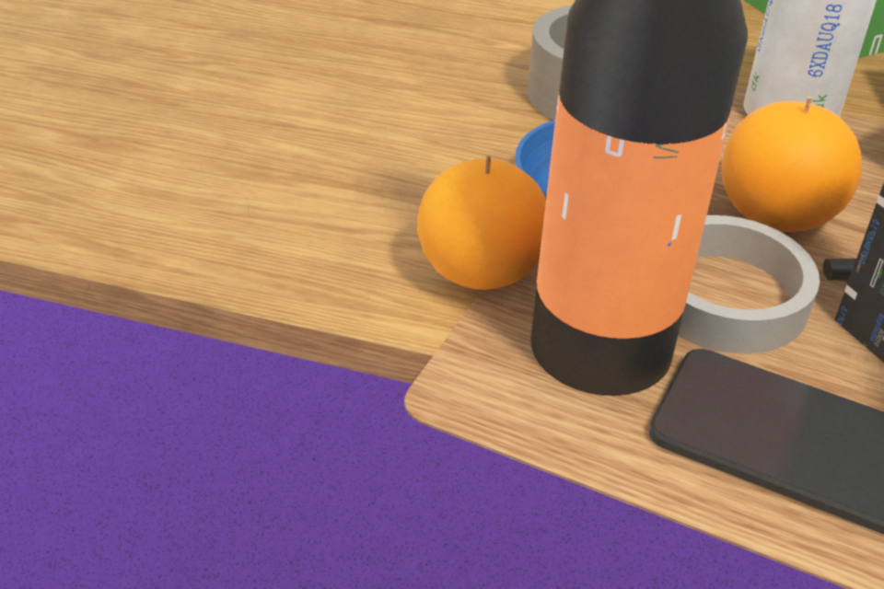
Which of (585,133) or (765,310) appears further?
(765,310)

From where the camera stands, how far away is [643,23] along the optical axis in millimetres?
422

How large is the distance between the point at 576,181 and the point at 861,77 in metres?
0.44

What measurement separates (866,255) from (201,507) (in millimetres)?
1196

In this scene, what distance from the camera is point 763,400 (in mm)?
534

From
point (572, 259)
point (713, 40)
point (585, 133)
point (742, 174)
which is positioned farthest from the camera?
point (742, 174)

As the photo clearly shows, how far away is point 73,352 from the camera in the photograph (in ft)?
5.89

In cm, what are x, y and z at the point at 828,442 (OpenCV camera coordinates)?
(18.6, 7.1, 51.4)

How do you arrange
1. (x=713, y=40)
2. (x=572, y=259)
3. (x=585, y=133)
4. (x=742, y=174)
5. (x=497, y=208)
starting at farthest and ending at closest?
(x=742, y=174)
(x=497, y=208)
(x=572, y=259)
(x=585, y=133)
(x=713, y=40)

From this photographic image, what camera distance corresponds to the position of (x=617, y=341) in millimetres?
521

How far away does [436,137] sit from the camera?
0.73 metres

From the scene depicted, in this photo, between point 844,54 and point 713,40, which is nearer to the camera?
point 713,40

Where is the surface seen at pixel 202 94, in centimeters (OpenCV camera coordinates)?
(-17.2, -14.4, 76.7)

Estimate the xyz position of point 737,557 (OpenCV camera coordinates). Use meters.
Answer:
(0.419, 0.373, 1.518)

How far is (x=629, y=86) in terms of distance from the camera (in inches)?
17.08

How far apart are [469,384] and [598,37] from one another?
19.5cm

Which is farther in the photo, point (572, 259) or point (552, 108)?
point (552, 108)

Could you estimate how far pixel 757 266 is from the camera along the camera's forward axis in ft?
2.06

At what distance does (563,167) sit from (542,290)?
0.08 metres

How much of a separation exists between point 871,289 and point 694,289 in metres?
0.10

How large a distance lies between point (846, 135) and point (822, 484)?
0.23 metres

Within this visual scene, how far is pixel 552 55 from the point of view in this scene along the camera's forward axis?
0.72m

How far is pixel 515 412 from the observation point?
1.751ft
